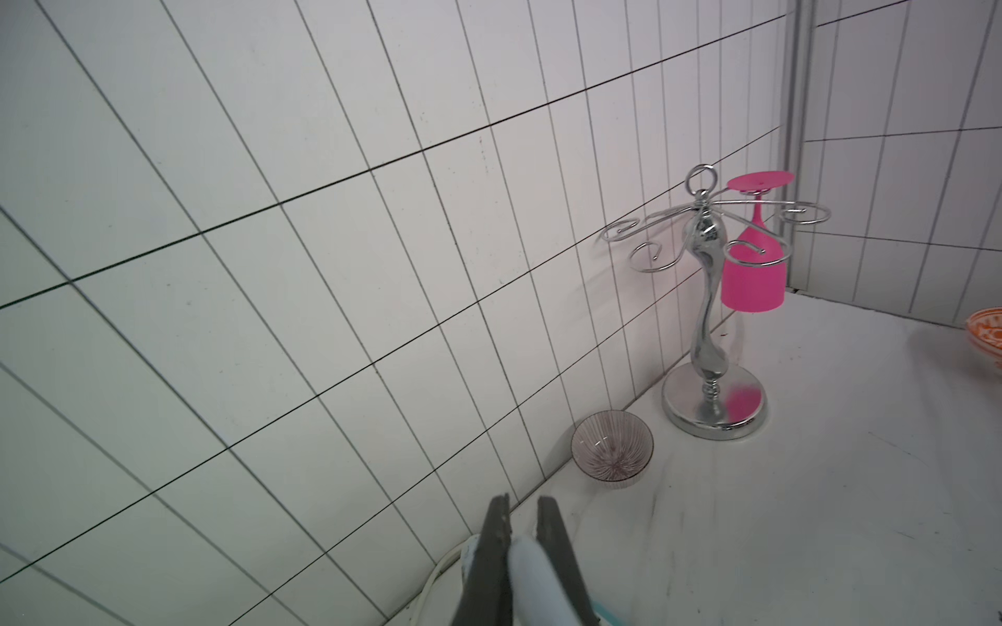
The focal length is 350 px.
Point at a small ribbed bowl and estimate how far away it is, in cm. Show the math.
Position in the image: (613, 440)
Edge pixels: (591, 478), (632, 414)
Span in pixels = √((632 − 591)² + (478 − 414)²) = 76 px
Real span ≈ 10.2 cm
Distance from the camera = focal length × real span ÷ span in pixels = 350 × 10.2 ÷ 76 = 47.0 cm
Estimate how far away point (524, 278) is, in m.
0.436
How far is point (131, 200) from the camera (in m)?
0.242
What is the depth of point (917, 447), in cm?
42.1
